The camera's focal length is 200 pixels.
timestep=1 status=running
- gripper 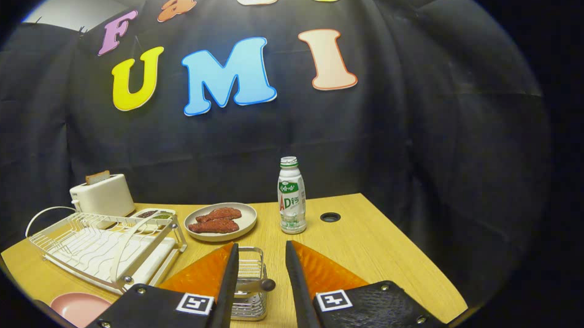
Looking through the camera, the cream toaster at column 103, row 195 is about 41.2 cm away.
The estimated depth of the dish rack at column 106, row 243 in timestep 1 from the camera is 30.3 cm.
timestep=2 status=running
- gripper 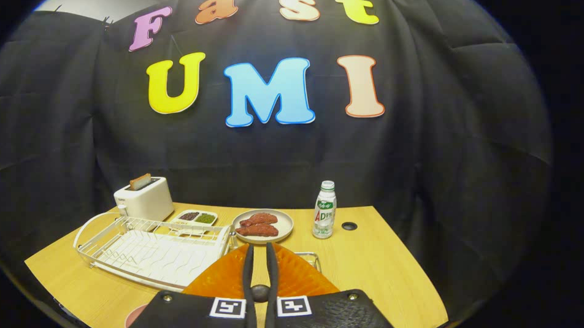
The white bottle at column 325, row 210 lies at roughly 54.0 cm from the camera.
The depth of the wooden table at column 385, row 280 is 35.5 cm.
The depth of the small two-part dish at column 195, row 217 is 64.1 cm.
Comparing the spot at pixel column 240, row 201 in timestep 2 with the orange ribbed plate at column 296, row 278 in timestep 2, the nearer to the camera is the orange ribbed plate at column 296, row 278 in timestep 2.
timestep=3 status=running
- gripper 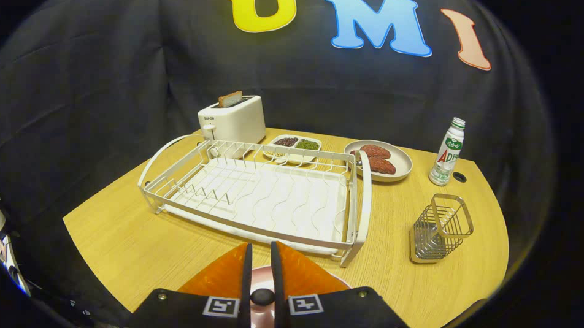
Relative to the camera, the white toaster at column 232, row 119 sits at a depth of 49.1 cm.
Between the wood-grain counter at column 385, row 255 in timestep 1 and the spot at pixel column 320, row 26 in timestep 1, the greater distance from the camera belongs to the spot at pixel column 320, row 26 in timestep 1.
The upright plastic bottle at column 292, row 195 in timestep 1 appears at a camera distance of 42.2 cm.
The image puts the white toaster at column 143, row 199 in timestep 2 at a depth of 51.4 cm.
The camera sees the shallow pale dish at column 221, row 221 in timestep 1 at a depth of 48.5 cm.
